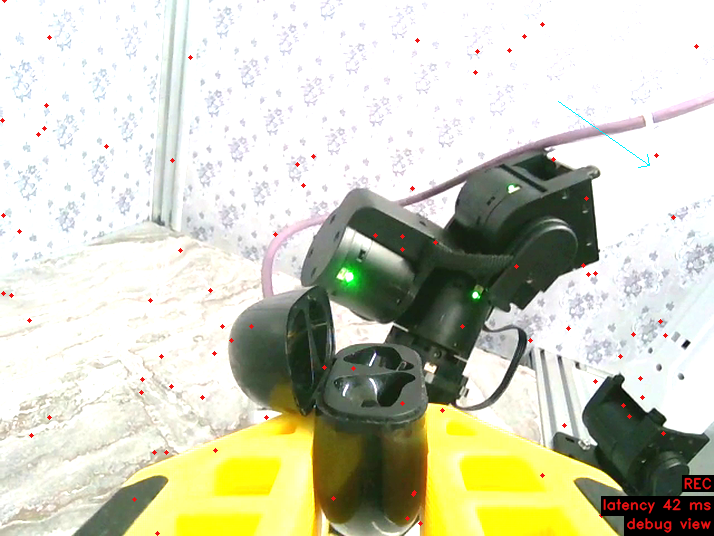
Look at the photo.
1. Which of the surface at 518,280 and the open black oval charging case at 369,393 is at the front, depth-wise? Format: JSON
{"estimate": "open black oval charging case at 369,393"}
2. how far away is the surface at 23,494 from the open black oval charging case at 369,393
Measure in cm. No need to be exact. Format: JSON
{"estimate_cm": 38}
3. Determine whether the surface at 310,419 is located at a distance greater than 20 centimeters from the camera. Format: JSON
{"estimate": false}
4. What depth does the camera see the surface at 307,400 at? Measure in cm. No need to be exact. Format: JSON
{"estimate_cm": 8}
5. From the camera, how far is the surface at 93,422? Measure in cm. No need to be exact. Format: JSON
{"estimate_cm": 40}
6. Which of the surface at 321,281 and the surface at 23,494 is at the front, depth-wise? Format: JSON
{"estimate": "surface at 321,281"}
